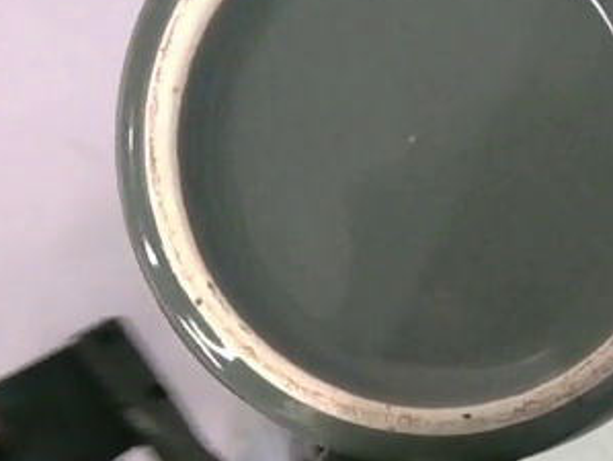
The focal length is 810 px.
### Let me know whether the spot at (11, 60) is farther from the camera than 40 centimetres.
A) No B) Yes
B)

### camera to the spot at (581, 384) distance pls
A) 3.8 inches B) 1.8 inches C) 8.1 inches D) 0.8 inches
A)

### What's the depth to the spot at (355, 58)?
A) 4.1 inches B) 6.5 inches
A)

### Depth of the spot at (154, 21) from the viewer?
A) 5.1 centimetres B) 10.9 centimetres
B)

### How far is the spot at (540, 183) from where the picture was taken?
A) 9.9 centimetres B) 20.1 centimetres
A)

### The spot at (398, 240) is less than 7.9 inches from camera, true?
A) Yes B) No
A)

